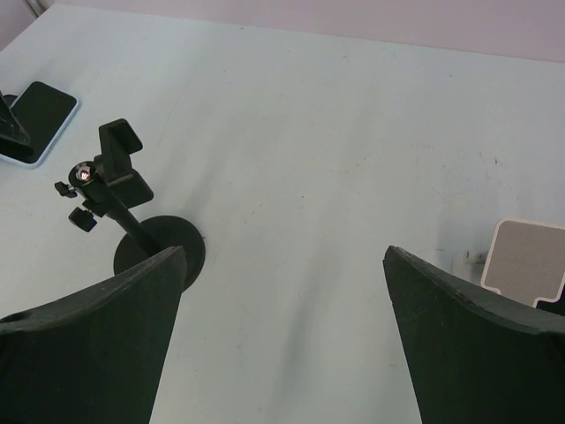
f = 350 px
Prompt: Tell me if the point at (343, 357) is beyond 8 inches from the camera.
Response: yes

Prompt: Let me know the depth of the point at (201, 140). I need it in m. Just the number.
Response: 0.528

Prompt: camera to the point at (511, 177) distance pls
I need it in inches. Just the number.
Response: 18.1

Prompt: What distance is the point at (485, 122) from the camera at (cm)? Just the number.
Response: 51.0

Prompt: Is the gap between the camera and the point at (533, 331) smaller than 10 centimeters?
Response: yes

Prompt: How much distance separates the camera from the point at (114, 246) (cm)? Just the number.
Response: 44.6

